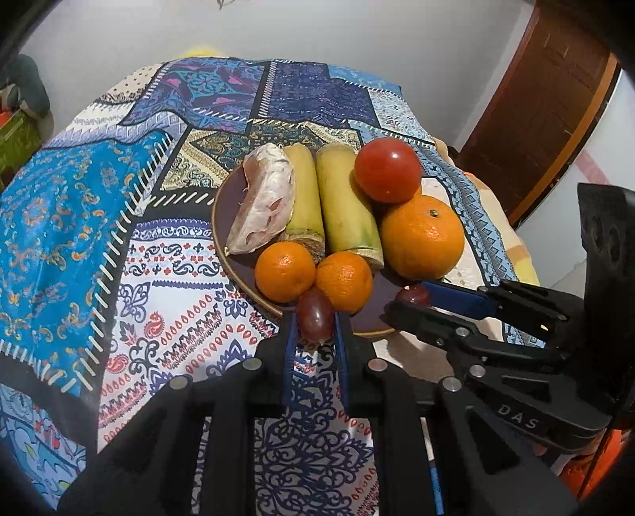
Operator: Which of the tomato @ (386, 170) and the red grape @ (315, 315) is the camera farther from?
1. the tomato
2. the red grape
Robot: 1.
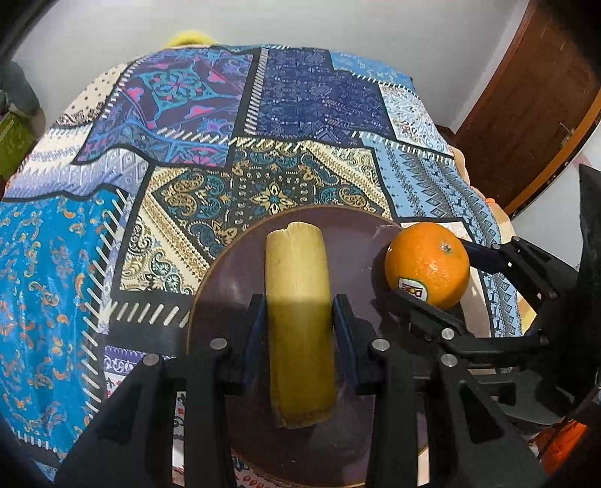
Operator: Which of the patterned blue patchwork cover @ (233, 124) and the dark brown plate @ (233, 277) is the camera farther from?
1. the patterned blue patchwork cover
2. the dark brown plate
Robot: 1.
